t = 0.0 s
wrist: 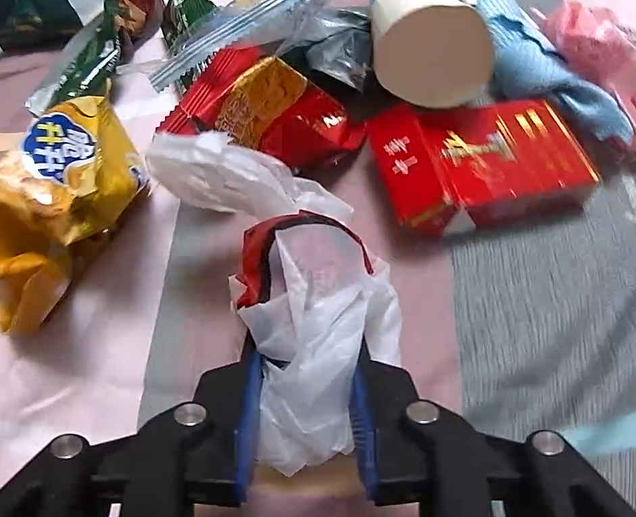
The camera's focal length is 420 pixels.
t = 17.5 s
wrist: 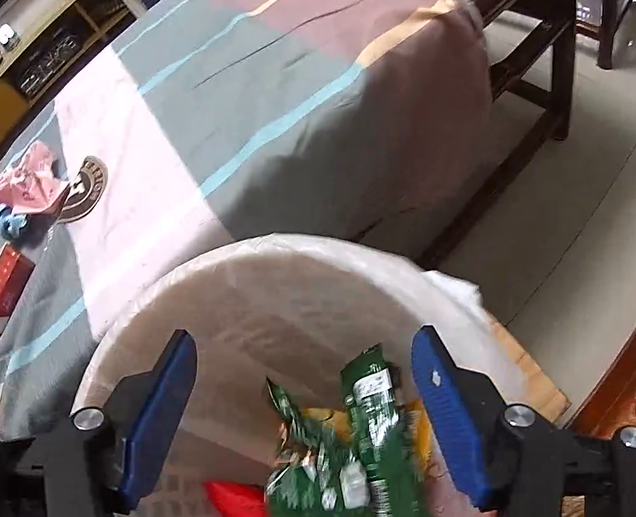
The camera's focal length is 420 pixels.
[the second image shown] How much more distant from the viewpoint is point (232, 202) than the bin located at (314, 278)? 1.6 inches
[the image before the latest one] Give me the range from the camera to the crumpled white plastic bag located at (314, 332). 4.1 inches
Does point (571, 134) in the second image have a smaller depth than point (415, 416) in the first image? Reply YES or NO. NO
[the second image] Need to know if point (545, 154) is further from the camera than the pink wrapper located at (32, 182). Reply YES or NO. YES
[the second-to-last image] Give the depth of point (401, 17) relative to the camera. 5.6 inches
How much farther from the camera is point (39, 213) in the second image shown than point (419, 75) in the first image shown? 8.2 inches
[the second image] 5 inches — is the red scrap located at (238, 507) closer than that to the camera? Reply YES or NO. NO
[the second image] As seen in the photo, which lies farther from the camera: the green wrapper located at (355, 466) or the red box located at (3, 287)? the red box
